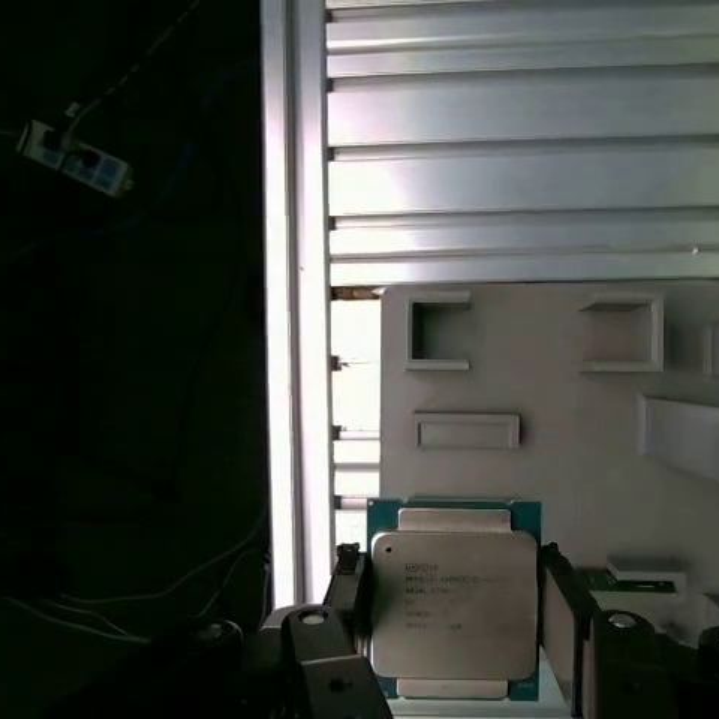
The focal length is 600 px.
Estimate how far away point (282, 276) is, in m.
0.34
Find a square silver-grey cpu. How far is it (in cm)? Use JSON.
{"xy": [456, 575], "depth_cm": 14.9}
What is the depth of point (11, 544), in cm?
122.0
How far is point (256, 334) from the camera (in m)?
1.18
